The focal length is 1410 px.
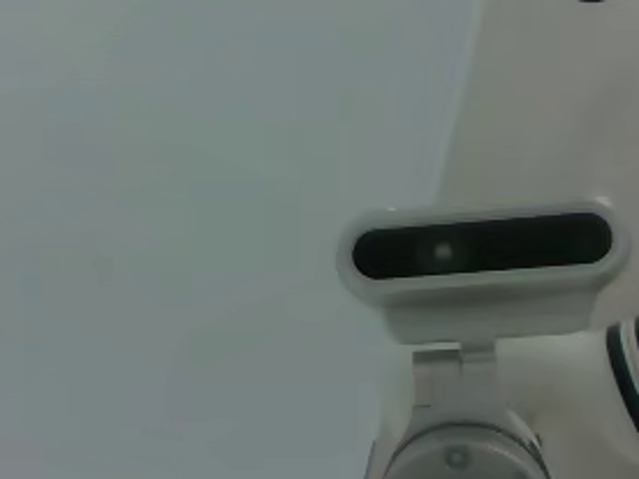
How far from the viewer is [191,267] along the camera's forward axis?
876 millimetres

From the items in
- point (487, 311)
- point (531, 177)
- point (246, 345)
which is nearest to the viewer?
point (487, 311)

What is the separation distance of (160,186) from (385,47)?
6.48 inches

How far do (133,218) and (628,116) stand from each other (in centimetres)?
127.4

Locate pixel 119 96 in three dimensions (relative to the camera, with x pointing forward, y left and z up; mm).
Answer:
(894, 128, 92)

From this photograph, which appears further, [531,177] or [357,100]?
[531,177]

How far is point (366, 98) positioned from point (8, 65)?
0.233 m

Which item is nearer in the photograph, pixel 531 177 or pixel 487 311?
pixel 487 311

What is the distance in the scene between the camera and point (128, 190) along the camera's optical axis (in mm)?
885

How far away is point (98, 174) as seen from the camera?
34.94 inches

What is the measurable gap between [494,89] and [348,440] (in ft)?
4.109

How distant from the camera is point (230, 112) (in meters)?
0.887

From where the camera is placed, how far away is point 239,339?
0.868 m

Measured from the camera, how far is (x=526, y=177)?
6.680ft

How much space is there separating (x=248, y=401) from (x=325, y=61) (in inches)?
8.58

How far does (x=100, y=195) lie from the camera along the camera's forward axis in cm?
88.6

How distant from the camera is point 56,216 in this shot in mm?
886

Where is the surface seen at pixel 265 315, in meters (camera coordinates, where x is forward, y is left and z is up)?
(0.868, 0.033, -0.047)

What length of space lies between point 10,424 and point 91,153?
0.179 m

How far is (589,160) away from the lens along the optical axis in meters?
2.028

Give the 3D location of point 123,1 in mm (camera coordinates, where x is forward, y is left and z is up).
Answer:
(899, 125, 154)

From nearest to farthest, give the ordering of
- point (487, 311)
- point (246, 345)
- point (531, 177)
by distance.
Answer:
point (487, 311) → point (246, 345) → point (531, 177)
